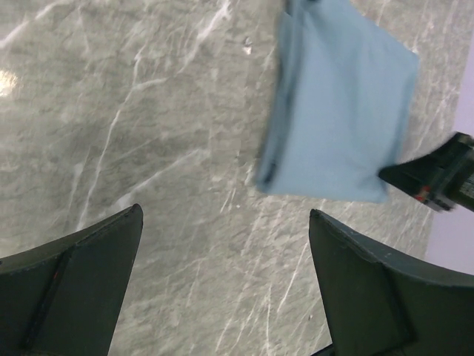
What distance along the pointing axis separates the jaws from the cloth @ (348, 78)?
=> 25.9 cm.
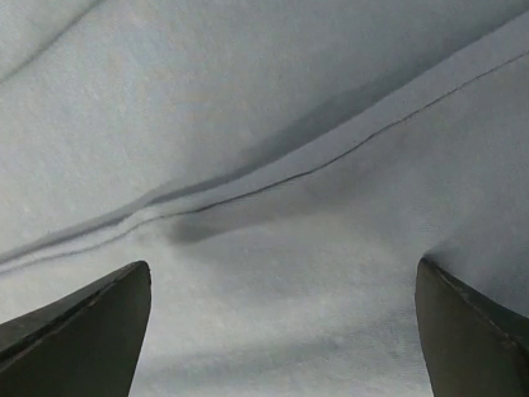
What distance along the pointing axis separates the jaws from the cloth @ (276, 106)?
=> 2.6 cm.
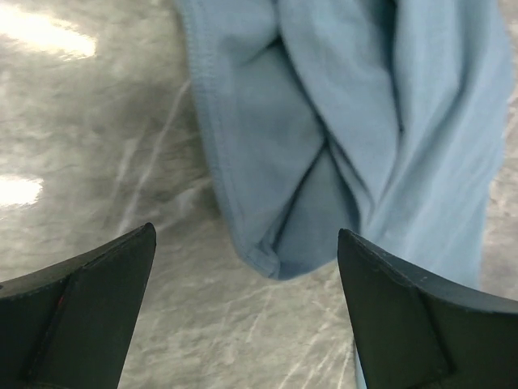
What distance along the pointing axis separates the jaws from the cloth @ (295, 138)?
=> 6.5 cm.
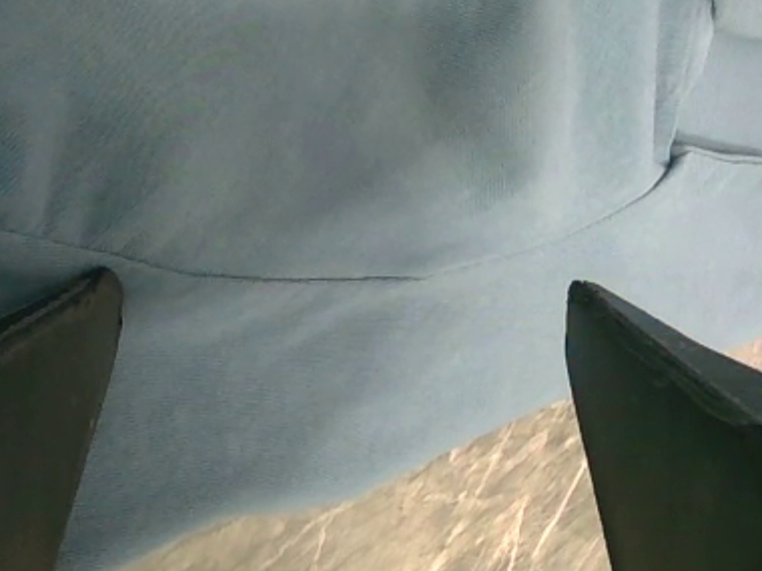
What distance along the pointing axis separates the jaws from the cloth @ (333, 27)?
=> 5.3 cm.
